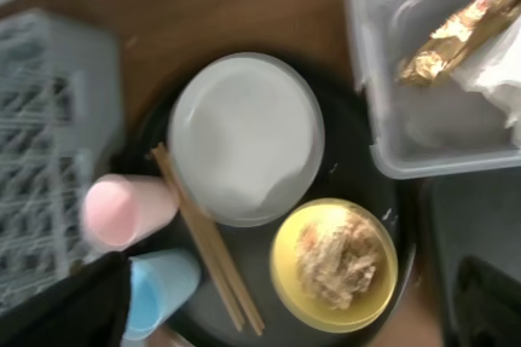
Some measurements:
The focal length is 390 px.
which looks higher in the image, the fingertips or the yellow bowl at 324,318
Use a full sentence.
The fingertips are higher in the image.
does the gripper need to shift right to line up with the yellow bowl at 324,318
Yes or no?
Yes.
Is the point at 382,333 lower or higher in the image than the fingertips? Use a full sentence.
The point at 382,333 is lower in the image.
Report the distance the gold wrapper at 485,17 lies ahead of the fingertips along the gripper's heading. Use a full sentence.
Counting only the direction the gripper points, the gold wrapper at 485,17 is ahead of the jaw tips by 28.0 centimetres.
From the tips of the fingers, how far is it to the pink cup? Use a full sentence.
The separation between the fingertips and the pink cup measures 36.9 centimetres.
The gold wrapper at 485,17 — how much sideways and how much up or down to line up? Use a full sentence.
The sideways and vertical offset from the gripper's axis to the gold wrapper at 485,17 is 16.8 centimetres right and 1.9 centimetres up.
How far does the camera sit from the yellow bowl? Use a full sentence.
In this image, the depth of the yellow bowl is roughly 38.4 centimetres.
